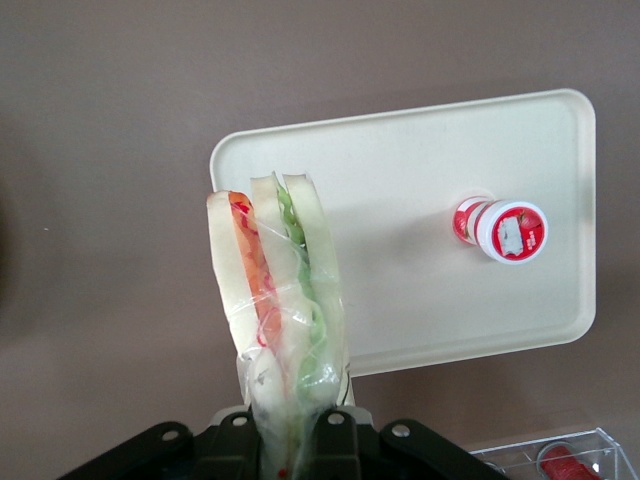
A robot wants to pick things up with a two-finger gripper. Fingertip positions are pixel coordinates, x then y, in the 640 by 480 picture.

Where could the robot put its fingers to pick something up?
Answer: [[485, 267], [514, 188]]

